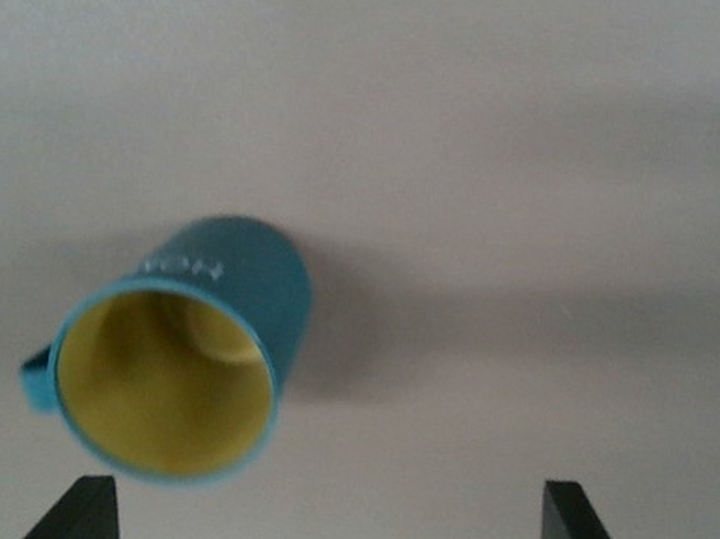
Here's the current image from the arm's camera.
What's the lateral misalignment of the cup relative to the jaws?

8.7 cm left or so.

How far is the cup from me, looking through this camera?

About 32.9 cm from the camera.

